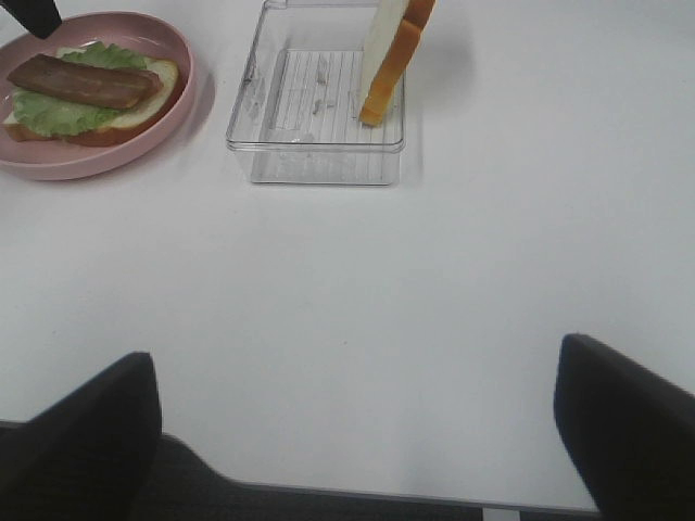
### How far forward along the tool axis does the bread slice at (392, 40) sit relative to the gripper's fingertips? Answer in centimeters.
31.3cm

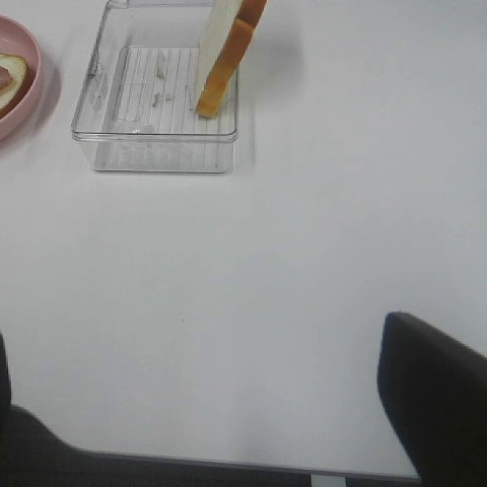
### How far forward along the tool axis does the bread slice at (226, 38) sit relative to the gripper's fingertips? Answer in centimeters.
31.4cm

